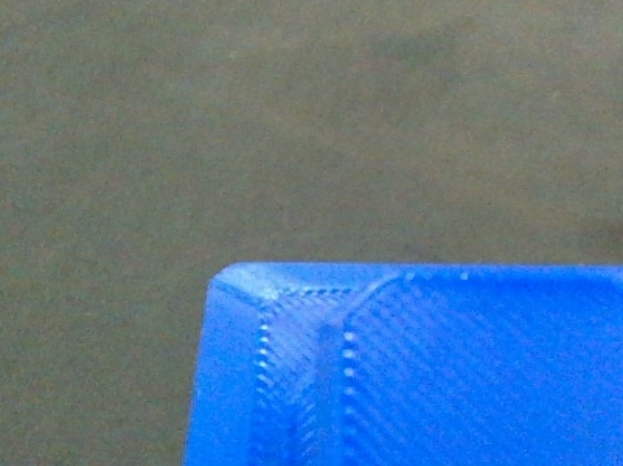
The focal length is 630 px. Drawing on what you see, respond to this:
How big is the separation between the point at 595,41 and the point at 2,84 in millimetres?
567

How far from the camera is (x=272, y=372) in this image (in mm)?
72

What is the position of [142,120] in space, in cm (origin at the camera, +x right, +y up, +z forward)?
(-13.0, 8.6, 50.6)

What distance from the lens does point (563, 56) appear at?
62.2 cm

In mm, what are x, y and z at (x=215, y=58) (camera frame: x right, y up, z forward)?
(-86, 157, 590)

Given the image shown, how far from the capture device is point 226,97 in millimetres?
538

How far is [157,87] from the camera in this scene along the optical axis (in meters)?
0.546

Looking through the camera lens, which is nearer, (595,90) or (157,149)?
(157,149)

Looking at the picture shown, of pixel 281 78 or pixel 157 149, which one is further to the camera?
pixel 281 78

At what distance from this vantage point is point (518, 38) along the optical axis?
0.654m

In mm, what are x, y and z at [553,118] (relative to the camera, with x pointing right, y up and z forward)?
(205, 97, 528)

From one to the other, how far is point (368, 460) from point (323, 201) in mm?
375

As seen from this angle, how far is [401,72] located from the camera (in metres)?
0.585

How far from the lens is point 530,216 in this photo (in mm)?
426

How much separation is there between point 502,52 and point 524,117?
0.127m

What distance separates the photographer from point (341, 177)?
456 millimetres

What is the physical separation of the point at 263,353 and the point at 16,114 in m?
0.499

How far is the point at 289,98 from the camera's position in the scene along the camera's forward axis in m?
0.540

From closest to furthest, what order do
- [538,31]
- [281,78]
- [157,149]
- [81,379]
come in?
[81,379], [157,149], [281,78], [538,31]

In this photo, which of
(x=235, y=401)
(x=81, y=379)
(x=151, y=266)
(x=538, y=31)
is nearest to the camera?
(x=235, y=401)

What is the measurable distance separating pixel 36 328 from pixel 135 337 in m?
0.054

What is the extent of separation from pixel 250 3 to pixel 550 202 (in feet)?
1.327

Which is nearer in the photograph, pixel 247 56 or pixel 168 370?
pixel 168 370
